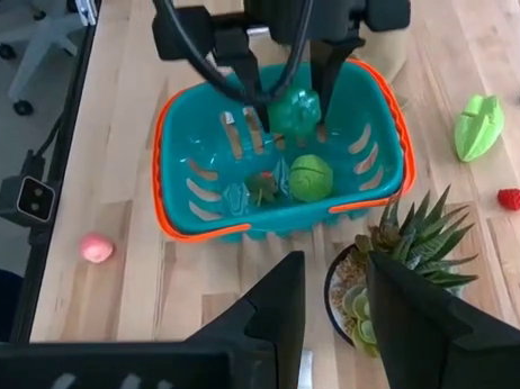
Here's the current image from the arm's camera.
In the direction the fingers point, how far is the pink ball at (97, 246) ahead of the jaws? The approach depth from the fingertips to the pink ball at (97, 246) is about 9.8 in.
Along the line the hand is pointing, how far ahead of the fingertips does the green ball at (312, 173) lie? Moving straight along its axis, the tool tip reaches the level of the green ball at (312, 173) after 10.6 in.
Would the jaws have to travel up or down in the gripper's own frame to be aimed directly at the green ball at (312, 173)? In the gripper's frame, the vertical direction toward the green ball at (312, 173) is down.
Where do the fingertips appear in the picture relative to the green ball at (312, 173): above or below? The fingertips appear below the green ball at (312, 173) in the picture.
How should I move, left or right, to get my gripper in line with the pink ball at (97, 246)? Relative to the gripper, the pink ball at (97, 246) is on the left.
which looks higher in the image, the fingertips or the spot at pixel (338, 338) The fingertips are higher in the image.
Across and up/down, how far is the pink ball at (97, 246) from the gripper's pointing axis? The in-plane displacement from the gripper axis to the pink ball at (97, 246) amounts to 9.1 in left and 4.8 in down.
